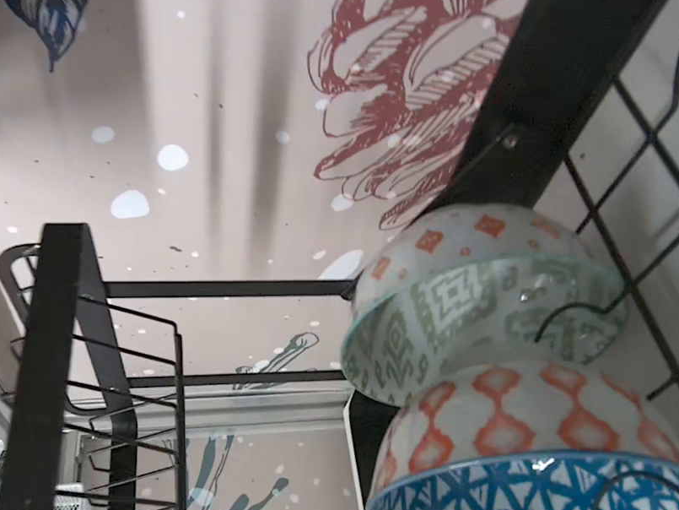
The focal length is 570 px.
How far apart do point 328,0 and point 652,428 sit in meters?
0.27

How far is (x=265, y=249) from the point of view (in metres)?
0.52

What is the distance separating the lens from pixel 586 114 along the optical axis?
0.820ft

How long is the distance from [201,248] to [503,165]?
31.1cm

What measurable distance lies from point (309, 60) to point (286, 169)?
90mm

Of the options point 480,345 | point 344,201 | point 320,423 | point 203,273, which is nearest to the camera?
point 480,345

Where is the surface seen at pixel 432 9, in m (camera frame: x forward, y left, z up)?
(0.364, -0.052, 0.134)

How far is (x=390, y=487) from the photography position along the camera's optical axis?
19.3 cm

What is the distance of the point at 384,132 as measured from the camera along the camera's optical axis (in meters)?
0.43

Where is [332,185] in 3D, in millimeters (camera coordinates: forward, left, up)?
(467, 9, 50)

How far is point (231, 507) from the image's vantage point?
2.230ft

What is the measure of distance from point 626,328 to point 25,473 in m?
0.22

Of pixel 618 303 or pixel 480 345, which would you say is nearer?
pixel 618 303

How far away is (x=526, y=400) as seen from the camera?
18.4cm

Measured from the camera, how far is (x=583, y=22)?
0.722 ft

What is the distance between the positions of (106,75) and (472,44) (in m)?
0.23

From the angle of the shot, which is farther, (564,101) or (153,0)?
(153,0)

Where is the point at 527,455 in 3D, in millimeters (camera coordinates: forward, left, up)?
(169, -54, -56)

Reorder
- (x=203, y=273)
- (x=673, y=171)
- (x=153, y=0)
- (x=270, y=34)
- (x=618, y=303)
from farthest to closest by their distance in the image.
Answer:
(x=203, y=273), (x=270, y=34), (x=153, y=0), (x=618, y=303), (x=673, y=171)

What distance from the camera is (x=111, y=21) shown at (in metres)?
0.34

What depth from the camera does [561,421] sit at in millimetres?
176

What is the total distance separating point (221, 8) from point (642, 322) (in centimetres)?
26.9

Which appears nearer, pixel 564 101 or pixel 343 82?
pixel 564 101
